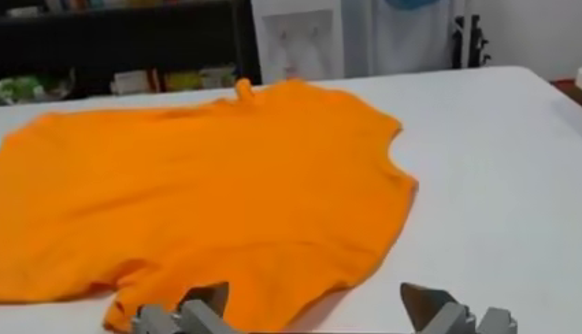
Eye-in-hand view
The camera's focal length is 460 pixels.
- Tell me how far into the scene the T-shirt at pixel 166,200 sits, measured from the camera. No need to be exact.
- 452 millimeters.
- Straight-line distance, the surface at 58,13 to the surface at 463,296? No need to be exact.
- 1883 millimeters.
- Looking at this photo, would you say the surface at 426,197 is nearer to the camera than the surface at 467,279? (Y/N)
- N.
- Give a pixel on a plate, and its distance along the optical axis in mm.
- I don't see a plate.
